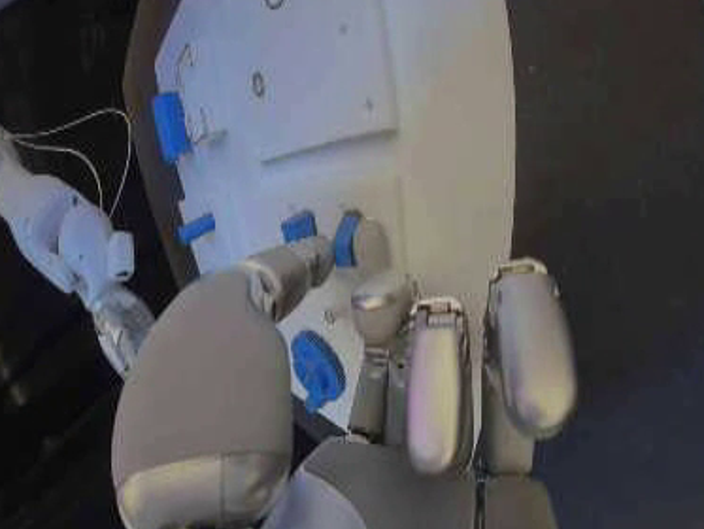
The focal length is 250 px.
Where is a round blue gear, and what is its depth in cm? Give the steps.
Position in the image: (316, 363)
Endpoints: (307, 332), (329, 402)
Span in pixels = √((329 - 307)² + (402 - 332)²) = 73 px
Actual span ≈ 6.0 cm
Distance = focal length × actual span / span in pixels = 250 × 6.0 / 73 = 20.5 cm
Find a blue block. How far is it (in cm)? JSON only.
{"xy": [167, 108], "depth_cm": 21.4}
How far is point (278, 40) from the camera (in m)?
0.116
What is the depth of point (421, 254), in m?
0.123
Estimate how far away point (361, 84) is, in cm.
10.1
